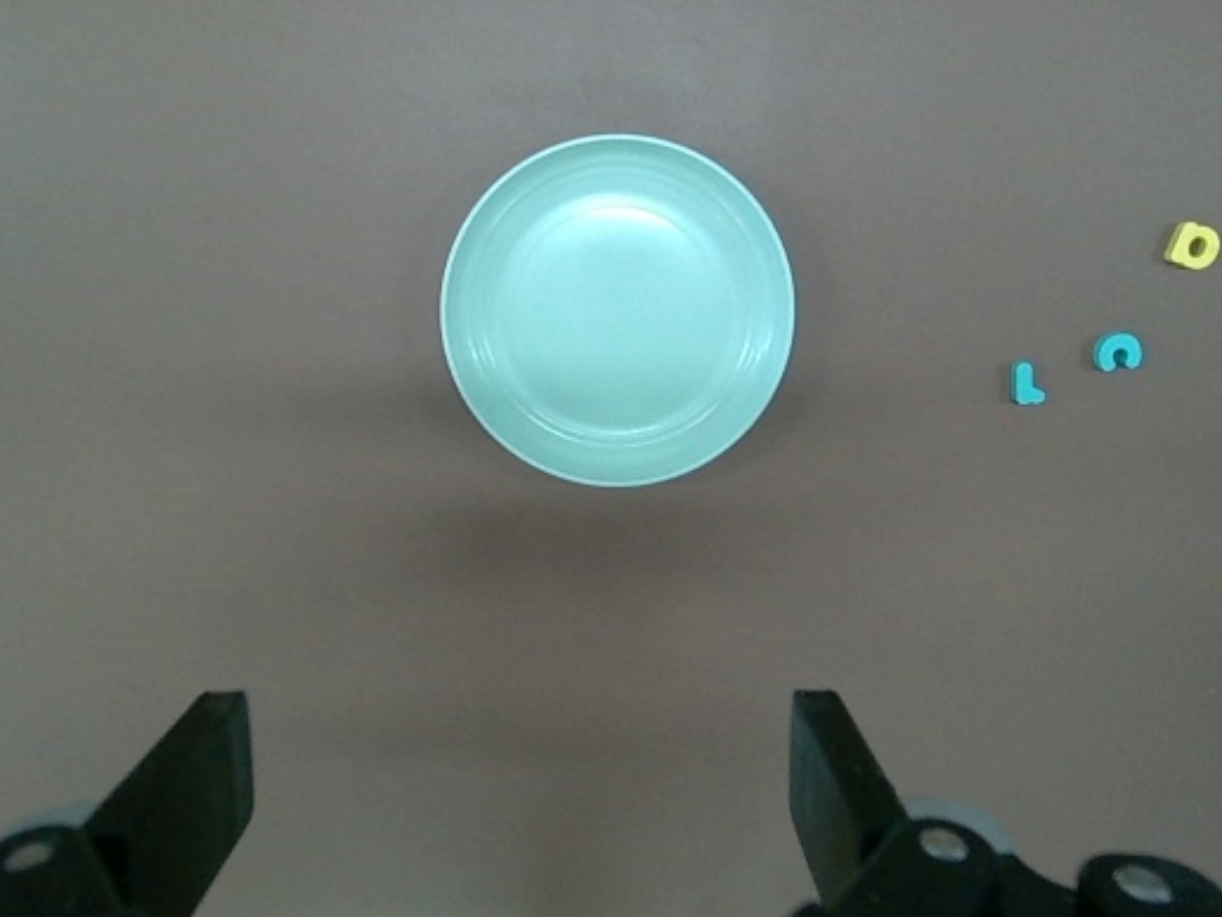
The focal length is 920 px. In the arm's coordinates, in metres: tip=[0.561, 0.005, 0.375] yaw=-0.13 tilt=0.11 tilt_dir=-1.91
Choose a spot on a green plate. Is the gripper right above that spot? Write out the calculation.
Green plate: at (618, 294)
Spot straight below the gripper: (579, 343)
Offset right in the picture: about 0.024 m
Offset up in the picture: about 0.028 m
Picture right, in the arm's axes = (cos(yaw), sin(yaw)) = (cos(-0.13), sin(-0.13)) = (0.992, -0.130)
Picture up, in the arm's axes = (-sin(yaw), cos(yaw)) = (0.130, 0.992)
Move = offset right * picture right + offset up * picture up = 0.024 * (0.992, -0.130) + 0.028 * (0.130, 0.992) = (0.027, 0.025) m
New position = tip + move = (0.561, 0.005) + (0.027, 0.025) = (0.588, 0.030) m
Distance to move = sqrt(0.027^2 + 0.025^2) = 0.037 m
Lined up (within 0.02 m)? 0.037 >= 0.02, so no
